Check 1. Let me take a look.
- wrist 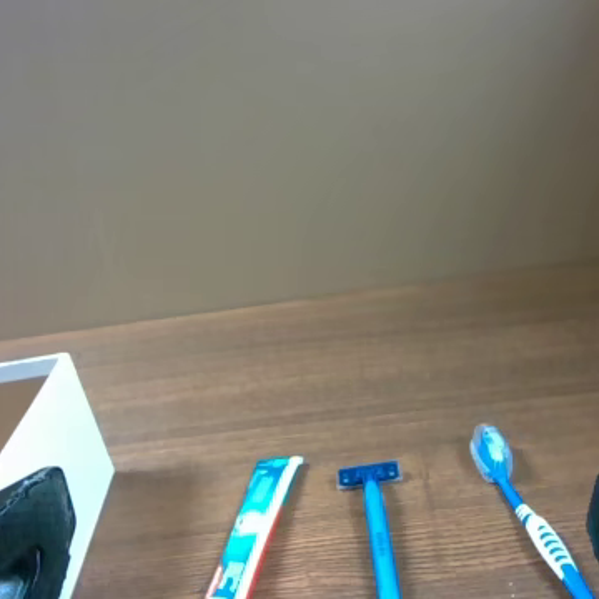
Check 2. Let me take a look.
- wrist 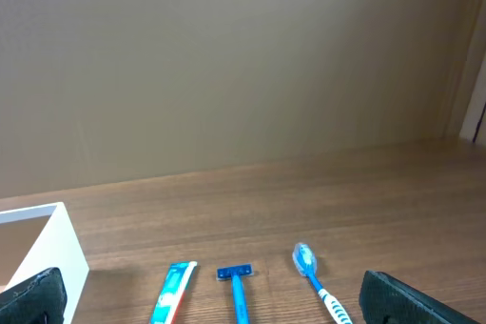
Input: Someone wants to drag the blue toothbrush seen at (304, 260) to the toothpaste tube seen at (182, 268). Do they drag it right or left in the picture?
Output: Left
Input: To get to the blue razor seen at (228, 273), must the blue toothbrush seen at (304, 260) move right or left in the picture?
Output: Left
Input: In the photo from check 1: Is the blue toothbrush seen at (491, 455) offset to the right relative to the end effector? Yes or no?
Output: Yes
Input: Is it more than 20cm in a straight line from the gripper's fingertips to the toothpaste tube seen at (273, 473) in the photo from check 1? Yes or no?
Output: Yes
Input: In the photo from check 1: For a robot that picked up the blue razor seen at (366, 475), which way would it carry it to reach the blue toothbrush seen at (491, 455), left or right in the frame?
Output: Right
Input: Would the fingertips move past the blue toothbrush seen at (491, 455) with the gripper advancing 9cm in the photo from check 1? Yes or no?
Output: No
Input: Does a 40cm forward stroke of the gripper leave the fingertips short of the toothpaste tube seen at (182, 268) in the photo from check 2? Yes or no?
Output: No
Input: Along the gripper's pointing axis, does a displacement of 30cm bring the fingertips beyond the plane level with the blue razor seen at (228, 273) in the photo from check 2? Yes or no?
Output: Yes
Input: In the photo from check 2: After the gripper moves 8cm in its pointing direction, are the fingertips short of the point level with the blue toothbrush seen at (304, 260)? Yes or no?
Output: Yes
